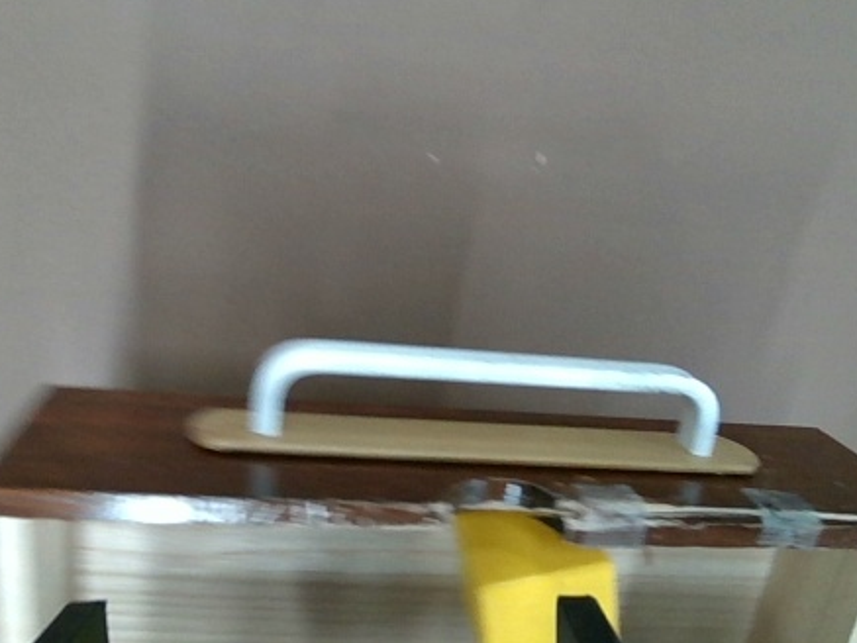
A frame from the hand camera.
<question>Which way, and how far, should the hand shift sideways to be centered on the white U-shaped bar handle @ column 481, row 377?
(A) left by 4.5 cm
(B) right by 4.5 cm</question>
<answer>B</answer>
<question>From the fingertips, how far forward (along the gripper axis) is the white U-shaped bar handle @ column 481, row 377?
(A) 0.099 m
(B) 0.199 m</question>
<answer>A</answer>
